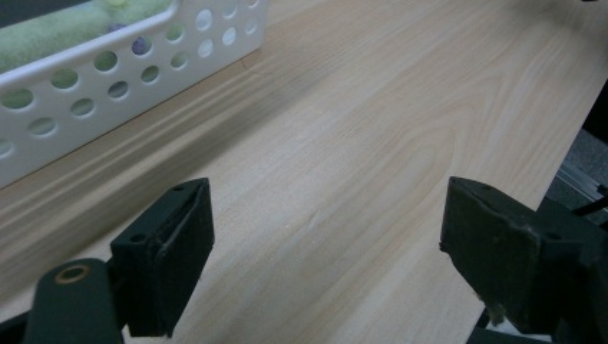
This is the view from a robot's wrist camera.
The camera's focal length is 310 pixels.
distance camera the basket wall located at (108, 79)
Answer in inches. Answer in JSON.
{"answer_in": 4.7}
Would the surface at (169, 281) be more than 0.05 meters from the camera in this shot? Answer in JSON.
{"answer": true}
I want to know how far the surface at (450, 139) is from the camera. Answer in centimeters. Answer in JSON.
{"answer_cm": 18.2}
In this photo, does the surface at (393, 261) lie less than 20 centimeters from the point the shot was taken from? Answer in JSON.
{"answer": true}
